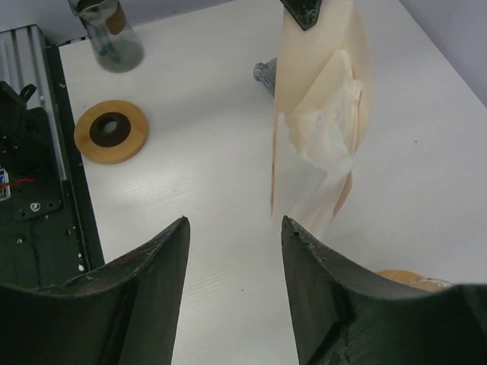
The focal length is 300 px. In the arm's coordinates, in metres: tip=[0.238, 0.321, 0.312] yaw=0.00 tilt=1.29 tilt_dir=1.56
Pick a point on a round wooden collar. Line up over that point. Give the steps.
Round wooden collar: pixel (105, 146)
Going straight down, the gripper lands at: (230, 283)
Error right in the image ~ -0.209 m
Error up in the image ~ 0.210 m
Image right, in the arm's axes = (cos(yaw), sin(yaw)) = (cos(0.00), sin(0.00)) = (1.000, 0.000)
Image up, in the arm's axes = (-sin(yaw), cos(yaw)) = (0.000, 1.000)
Move = error right * image right + error up * image up = -0.209 * (1.000, 0.000) + 0.210 * (0.000, 1.000) = (-0.209, 0.210) m
Goal = tip + move = (0.238, 0.321) + (-0.209, 0.210) = (0.029, 0.531) m
Length of the move = sqrt((-0.209)**2 + 0.210**2) = 0.296 m
Lined up before moving (within 0.02 m)? 0.296 >= 0.02, so no
